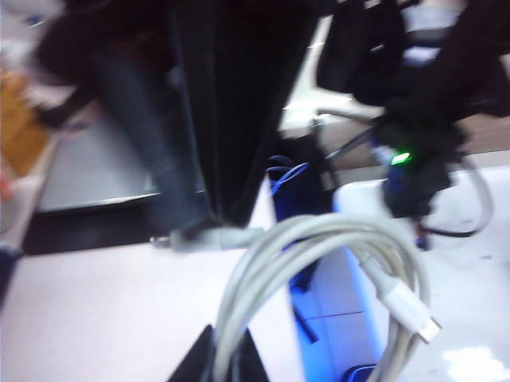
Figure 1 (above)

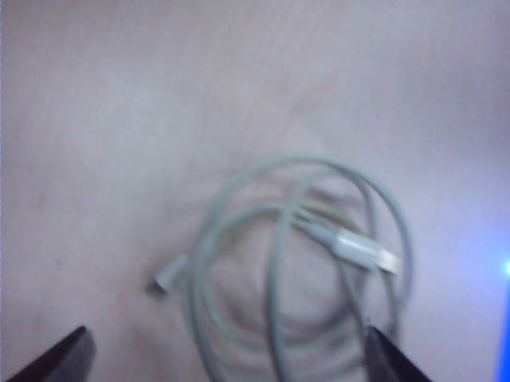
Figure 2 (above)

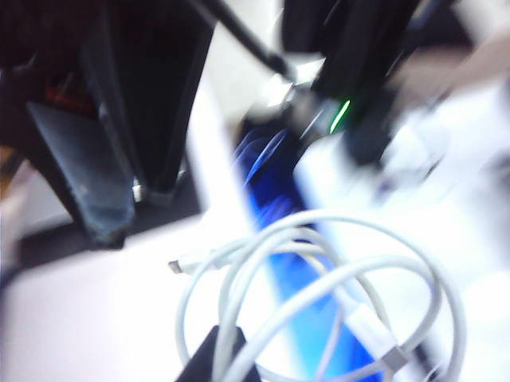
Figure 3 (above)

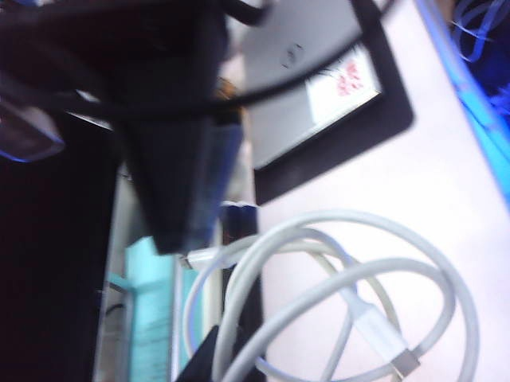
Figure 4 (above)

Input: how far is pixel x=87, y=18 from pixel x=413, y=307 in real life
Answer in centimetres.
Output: Between pixel x=413, y=307 and pixel x=87, y=18, the distance is 36.4 cm.
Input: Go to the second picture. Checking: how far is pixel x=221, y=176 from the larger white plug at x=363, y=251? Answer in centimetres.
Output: The 3D distance between pixel x=221, y=176 and the larger white plug at x=363, y=251 comes to 6.6 cm.
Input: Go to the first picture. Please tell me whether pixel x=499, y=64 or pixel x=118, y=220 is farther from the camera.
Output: Of pixel x=499, y=64 and pixel x=118, y=220, the camera is farther from pixel x=118, y=220.
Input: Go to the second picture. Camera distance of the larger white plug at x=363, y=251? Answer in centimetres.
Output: The z-distance from the camera to the larger white plug at x=363, y=251 is 14.9 cm.
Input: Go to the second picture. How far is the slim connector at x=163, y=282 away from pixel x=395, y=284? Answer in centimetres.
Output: The slim connector at x=163, y=282 and pixel x=395, y=284 sit about 9.3 cm from each other.
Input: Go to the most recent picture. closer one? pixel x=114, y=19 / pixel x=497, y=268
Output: Comparing pixel x=114, y=19 with pixel x=497, y=268, the nearer to the camera is pixel x=114, y=19.
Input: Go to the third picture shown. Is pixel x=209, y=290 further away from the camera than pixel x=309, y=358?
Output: yep
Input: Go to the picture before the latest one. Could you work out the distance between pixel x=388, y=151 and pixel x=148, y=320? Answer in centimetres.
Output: Taking depth into account, pixel x=388, y=151 and pixel x=148, y=320 are 34.6 cm apart.
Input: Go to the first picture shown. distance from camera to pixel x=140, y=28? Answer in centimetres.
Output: Looking through the camera, pixel x=140, y=28 is about 11.7 cm away.
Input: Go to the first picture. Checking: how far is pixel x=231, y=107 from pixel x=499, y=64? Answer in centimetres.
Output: The real-world distance between pixel x=231, y=107 and pixel x=499, y=64 is approximately 30.3 cm.
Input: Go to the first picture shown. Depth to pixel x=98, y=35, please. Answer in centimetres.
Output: The range from the camera to pixel x=98, y=35 is 11.1 cm.
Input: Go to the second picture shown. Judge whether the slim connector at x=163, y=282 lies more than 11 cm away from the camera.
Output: yep
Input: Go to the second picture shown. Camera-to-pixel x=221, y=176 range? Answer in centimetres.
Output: Measured from the camera, pixel x=221, y=176 is 14.4 cm away.
